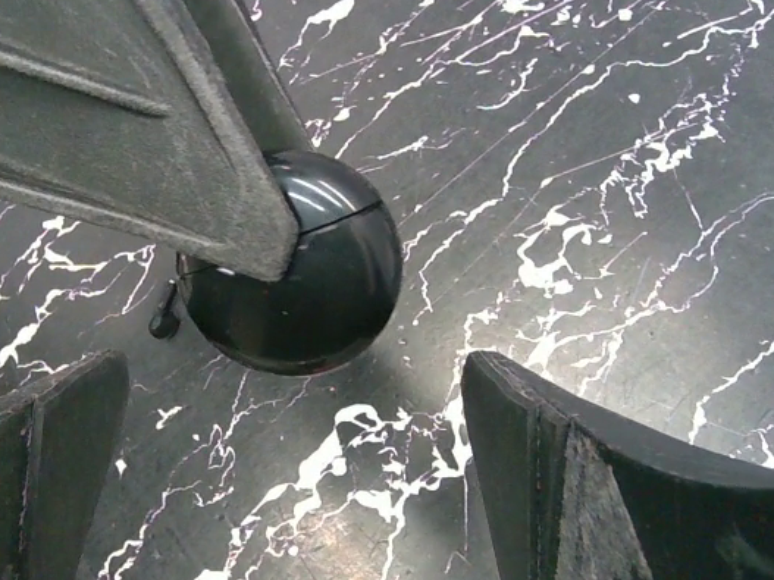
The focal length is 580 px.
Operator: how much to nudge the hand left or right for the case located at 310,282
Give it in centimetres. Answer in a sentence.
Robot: The left/right displacement of the case located at 310,282 relative to the tool tip is 0.5 centimetres right.
